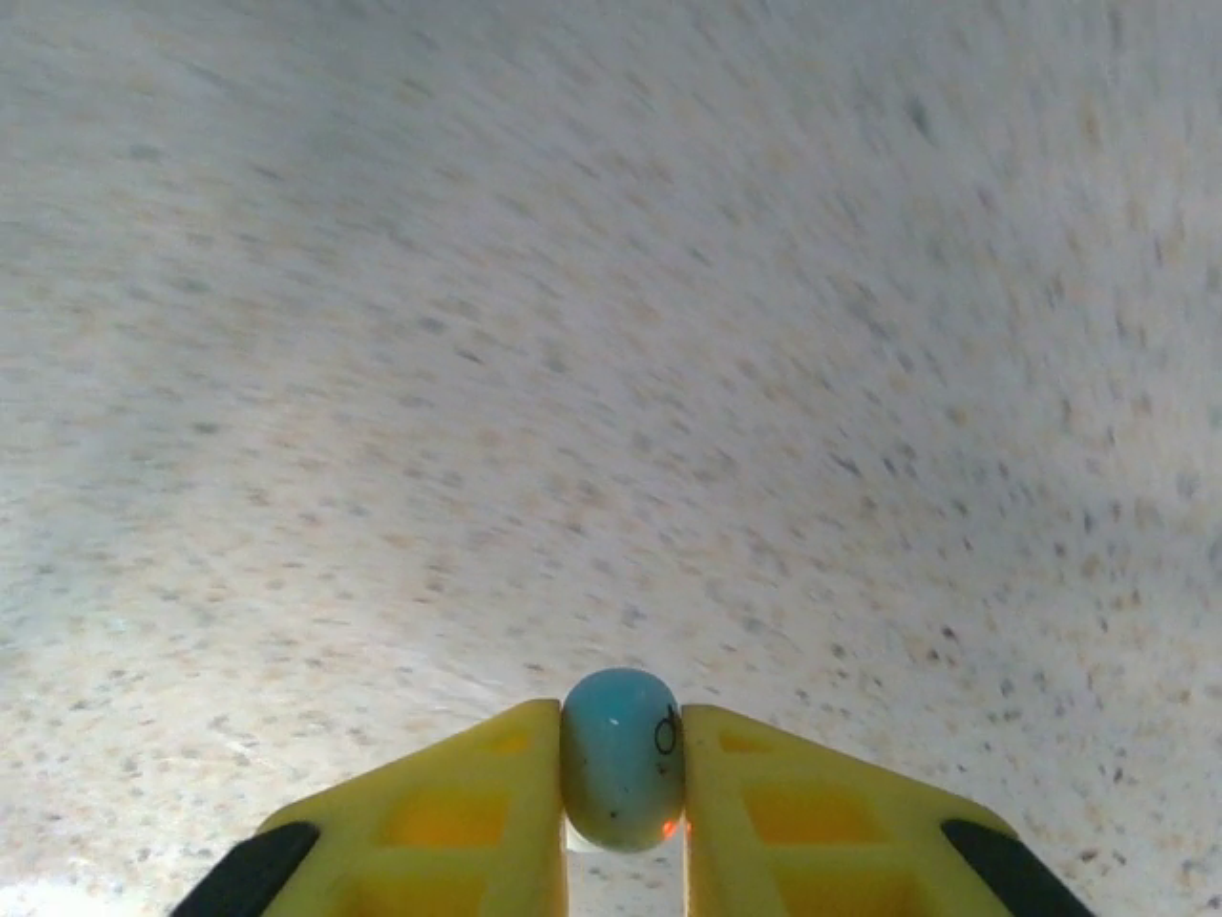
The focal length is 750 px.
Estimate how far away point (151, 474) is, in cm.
19.9
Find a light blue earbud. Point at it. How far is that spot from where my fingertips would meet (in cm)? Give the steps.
Where the fingertips would meet: at (624, 744), depth ≈ 9.3 cm
Light blue earbud: at (623, 753), depth ≈ 8.4 cm
Ahead = object depth − fingertip depth = 8.4 − 9.3 = -0.9 cm
Right of the fingertips ≈ 0.0 cm
Down from the fingertips ≈ -0.2 cm
Distance = √(ahead² + right² + down²) = √((-0.9)² + 0.0² + (-0.2)²) = 0.9 cm
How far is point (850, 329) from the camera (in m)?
0.147
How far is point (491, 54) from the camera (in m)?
0.167
